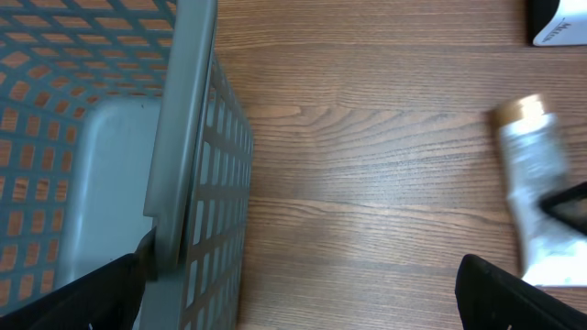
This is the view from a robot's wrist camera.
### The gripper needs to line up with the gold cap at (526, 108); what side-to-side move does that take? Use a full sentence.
The lateral shift required before the jaws line up with the gold cap at (526, 108) is 27.0 cm right.

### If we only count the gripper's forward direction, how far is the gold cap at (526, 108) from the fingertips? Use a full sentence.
The approach-axis offset between the TCP and the gold cap at (526, 108) is 26.8 cm.

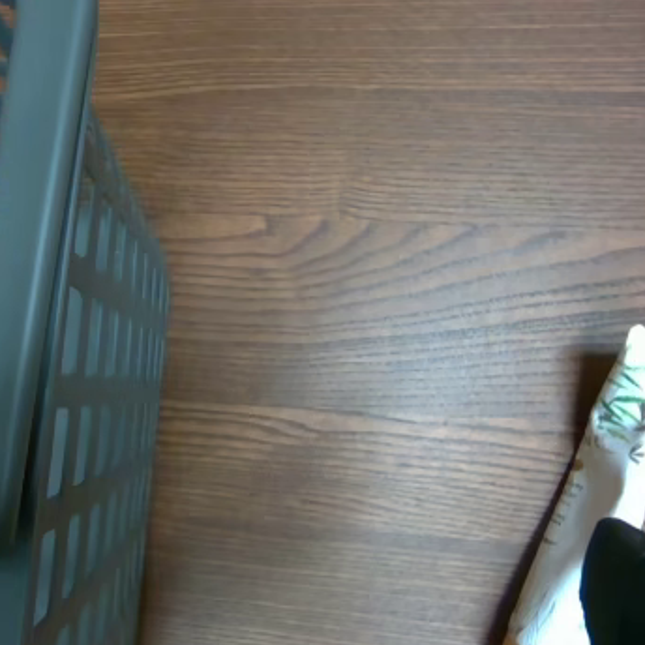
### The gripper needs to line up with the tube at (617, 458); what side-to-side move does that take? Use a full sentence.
The lateral shift required before the jaws line up with the tube at (617, 458) is 19.6 cm right.

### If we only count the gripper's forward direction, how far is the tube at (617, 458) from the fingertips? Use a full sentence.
The approach-axis offset between the TCP and the tube at (617, 458) is 19.3 cm.

